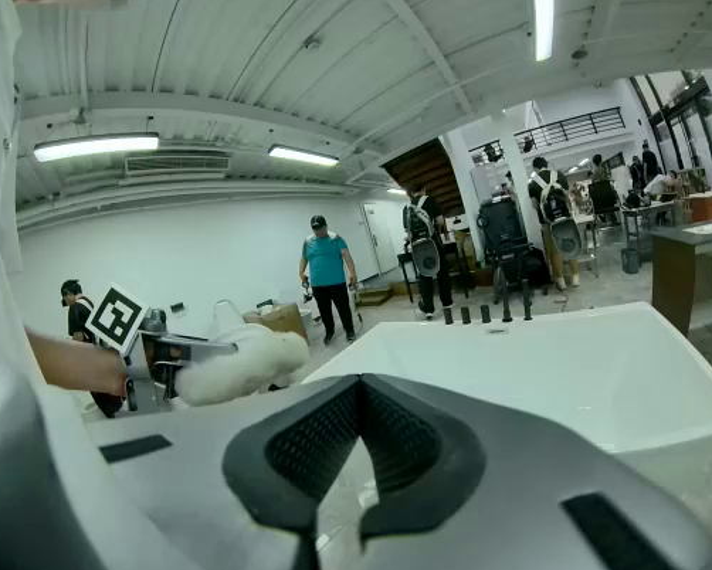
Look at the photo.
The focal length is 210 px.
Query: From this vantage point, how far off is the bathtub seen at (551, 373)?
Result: 0.71 metres
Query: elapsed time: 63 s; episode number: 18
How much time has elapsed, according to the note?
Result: 63 seconds
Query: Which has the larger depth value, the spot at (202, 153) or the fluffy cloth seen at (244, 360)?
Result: the spot at (202, 153)
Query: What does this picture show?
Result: A gripper is in front of a white tub in a large indoor workspace, with a fluffy white item held at the left and several people standing in the background.
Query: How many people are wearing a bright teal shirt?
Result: Just one
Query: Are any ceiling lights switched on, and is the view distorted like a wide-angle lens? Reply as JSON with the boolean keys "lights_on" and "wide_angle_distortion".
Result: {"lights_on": true, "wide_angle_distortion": true}
